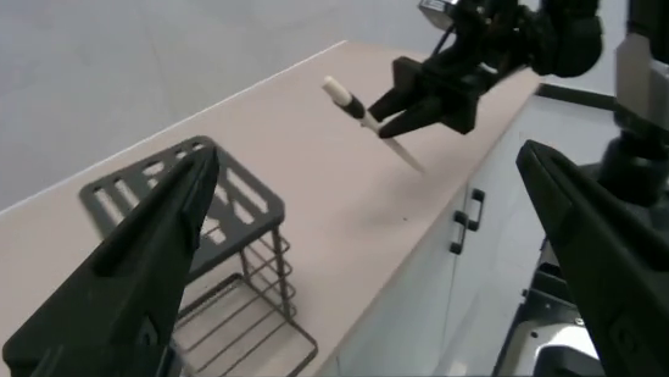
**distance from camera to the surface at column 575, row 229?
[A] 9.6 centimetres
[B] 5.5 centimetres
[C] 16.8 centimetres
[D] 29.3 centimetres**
[A] 9.6 centimetres

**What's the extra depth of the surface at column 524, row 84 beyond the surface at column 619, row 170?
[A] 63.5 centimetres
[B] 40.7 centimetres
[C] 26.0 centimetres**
[B] 40.7 centimetres

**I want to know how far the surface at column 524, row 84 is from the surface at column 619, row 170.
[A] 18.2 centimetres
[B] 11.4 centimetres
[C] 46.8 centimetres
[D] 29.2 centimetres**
[C] 46.8 centimetres

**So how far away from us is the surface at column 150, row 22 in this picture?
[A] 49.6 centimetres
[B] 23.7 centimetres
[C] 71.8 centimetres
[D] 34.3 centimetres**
[C] 71.8 centimetres

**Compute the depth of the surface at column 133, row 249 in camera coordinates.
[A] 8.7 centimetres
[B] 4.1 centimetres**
[A] 8.7 centimetres

